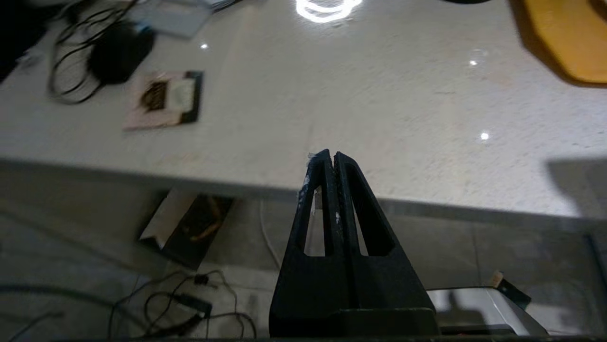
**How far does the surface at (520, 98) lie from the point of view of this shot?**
36.8 cm

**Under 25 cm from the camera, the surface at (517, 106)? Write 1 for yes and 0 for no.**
0

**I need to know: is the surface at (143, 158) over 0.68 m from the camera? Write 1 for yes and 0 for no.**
0

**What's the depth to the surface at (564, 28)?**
42.6 cm

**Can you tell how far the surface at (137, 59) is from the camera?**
43.1 cm

